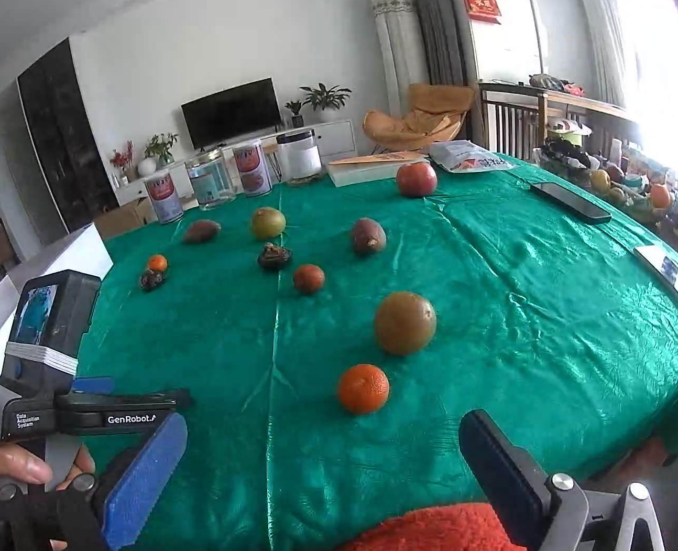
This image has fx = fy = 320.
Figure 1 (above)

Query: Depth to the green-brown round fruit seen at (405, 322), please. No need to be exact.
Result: About 23 centimeters.
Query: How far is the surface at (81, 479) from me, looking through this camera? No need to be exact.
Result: About 5 centimeters.
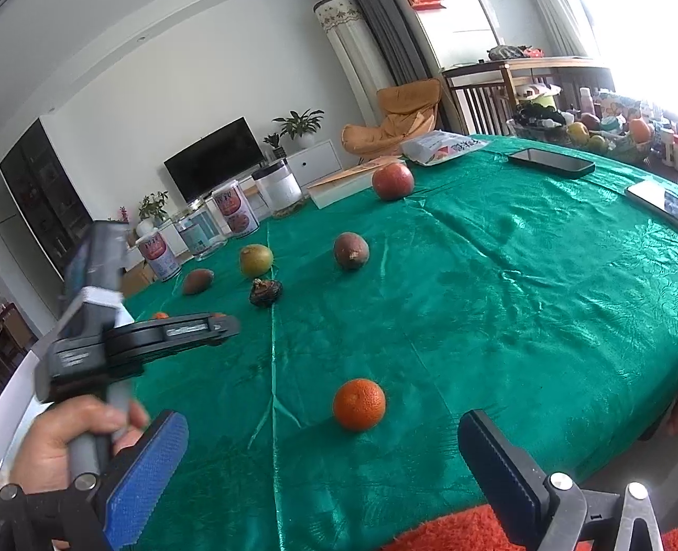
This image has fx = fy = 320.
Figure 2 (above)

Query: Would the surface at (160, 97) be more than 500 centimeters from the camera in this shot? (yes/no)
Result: No.
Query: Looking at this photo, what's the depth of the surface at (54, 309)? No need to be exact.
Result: About 314 centimeters.
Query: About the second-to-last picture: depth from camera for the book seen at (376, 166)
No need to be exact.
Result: About 63 centimeters.
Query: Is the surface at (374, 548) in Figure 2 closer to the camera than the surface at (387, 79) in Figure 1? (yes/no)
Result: Yes.
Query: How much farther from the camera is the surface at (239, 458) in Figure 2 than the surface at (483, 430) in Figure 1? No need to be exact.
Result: 12 centimeters.
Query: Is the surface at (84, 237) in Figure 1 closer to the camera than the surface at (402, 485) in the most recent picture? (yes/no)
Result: No.
